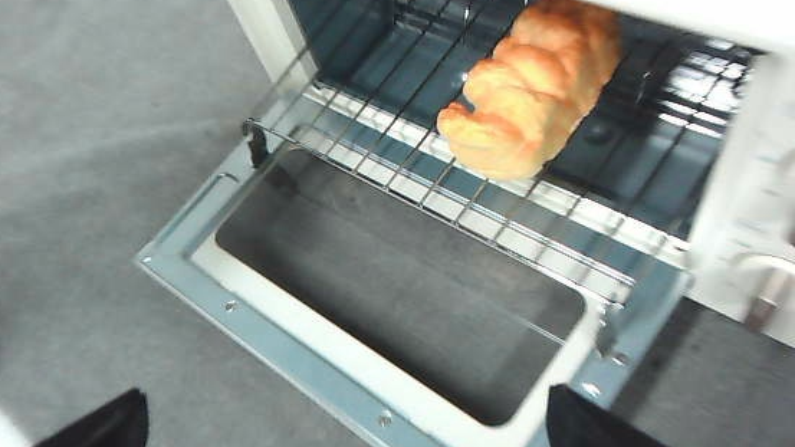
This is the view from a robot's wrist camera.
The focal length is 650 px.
Which would be closer to the fingertips, the oven or the bread near [531, 92]? Answer in a sentence.

Between the bread near [531, 92] and the oven, the end-of-arm tool is nearest to the bread.

